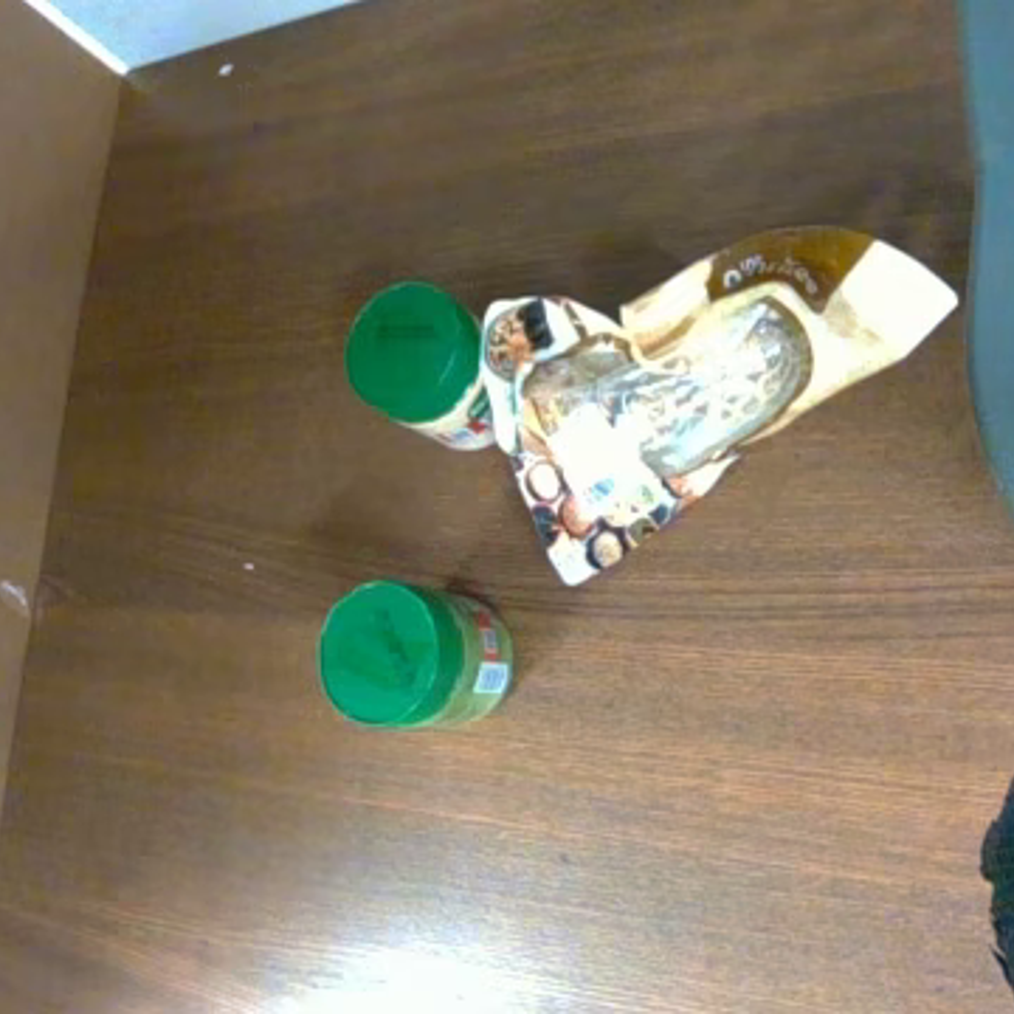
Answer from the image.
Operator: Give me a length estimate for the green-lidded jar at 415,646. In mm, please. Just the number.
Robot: 94
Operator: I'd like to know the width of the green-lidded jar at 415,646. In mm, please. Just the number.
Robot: 62
